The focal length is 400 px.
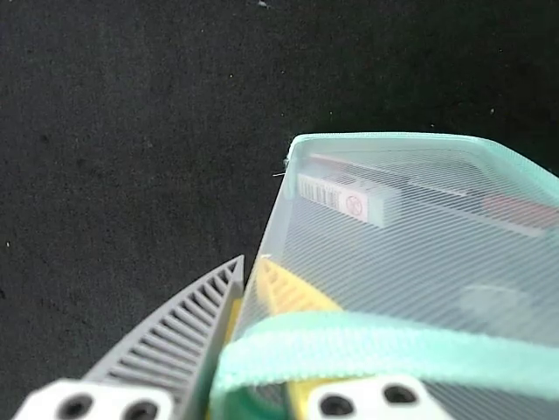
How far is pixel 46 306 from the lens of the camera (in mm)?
270

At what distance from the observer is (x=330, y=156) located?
0.234 meters

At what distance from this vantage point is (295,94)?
237 millimetres

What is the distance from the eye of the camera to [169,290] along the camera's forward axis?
0.263m

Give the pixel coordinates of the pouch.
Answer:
[419,253]

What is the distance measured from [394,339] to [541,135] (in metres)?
0.211

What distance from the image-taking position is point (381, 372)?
3.15 inches

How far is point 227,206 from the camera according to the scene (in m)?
0.252

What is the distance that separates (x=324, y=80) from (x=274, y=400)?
190mm

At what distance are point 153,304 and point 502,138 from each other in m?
0.241

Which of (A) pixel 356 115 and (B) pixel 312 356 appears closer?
(B) pixel 312 356

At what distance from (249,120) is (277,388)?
0.589 feet

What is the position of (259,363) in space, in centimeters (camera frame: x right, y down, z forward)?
(-0.2, 3.4, 8.7)

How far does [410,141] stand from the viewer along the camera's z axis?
23.2 centimetres

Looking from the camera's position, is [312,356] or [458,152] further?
[458,152]

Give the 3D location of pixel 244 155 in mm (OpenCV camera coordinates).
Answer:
(-16, -31, 246)

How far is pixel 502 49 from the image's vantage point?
8.94 inches
